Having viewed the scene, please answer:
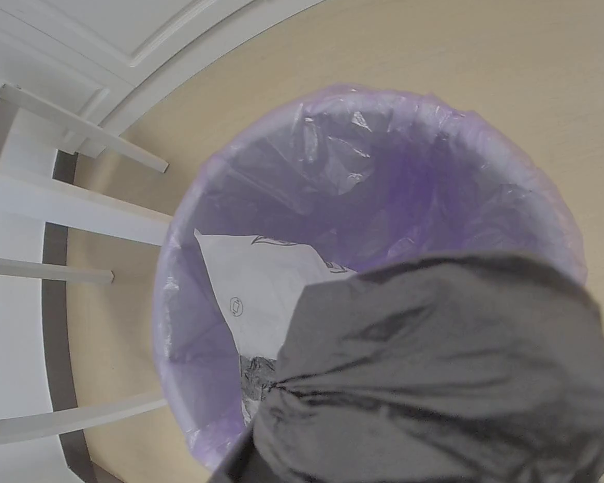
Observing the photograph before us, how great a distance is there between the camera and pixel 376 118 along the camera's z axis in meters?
0.131

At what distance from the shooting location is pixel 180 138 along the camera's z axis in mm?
586

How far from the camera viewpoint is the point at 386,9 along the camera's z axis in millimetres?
401

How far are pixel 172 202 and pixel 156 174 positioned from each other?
0.392ft

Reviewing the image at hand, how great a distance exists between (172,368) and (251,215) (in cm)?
11.8

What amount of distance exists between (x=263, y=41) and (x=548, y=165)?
1.973 ft

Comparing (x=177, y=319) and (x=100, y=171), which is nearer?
(x=177, y=319)

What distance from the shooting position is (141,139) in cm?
67.7

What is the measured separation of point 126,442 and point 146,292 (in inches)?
17.33

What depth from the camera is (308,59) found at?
456 mm

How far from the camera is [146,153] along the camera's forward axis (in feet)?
1.744

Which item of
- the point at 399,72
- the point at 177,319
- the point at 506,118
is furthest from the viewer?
the point at 399,72

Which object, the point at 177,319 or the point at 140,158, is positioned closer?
the point at 177,319

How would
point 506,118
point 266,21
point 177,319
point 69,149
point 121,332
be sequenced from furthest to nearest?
point 69,149, point 121,332, point 266,21, point 506,118, point 177,319

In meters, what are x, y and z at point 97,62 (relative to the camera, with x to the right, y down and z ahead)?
(-0.491, -0.426, 0.470)

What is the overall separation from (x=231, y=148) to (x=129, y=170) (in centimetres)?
70.1

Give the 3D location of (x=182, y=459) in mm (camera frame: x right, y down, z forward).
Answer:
(-255, 460, 440)

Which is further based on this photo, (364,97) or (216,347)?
(216,347)

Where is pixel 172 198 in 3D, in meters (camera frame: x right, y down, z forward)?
(-0.285, -0.095, 0.556)

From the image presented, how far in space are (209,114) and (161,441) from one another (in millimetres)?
746

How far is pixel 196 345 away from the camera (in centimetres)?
17.4

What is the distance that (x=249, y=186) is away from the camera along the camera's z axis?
16.6 centimetres

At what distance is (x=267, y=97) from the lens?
1.583 ft
